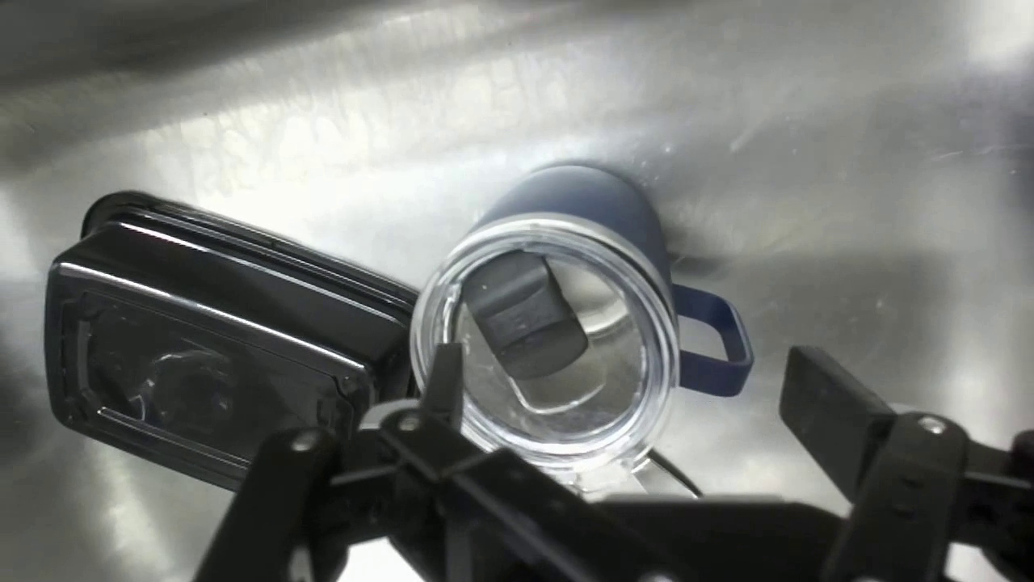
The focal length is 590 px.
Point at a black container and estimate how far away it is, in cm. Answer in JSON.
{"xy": [227, 347], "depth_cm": 28.7}
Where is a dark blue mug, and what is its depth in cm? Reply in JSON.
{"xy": [593, 194], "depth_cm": 22.6}
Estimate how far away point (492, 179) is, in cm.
28.4
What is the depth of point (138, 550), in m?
0.418
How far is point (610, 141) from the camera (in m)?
0.267
